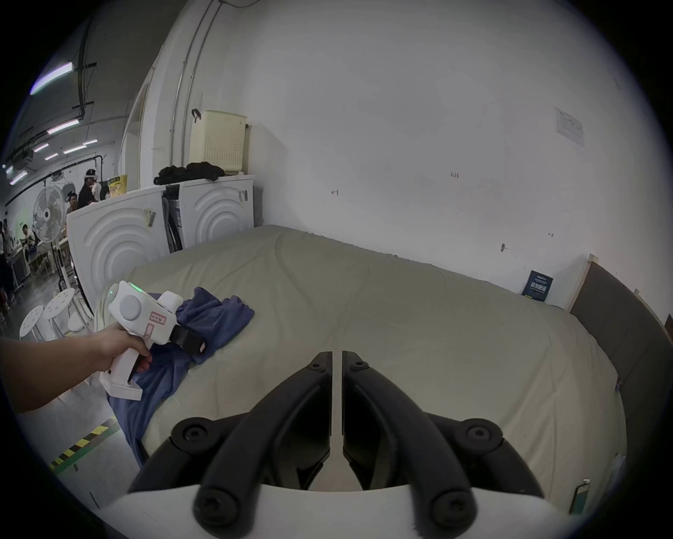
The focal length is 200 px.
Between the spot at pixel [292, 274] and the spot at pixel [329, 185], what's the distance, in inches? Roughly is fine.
27

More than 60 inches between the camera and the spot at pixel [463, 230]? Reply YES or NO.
NO

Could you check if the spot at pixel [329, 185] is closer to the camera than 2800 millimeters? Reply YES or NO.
YES

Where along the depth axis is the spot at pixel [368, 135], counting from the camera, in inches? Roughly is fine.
36

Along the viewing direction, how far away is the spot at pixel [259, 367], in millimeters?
342

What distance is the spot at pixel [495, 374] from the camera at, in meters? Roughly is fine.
0.33

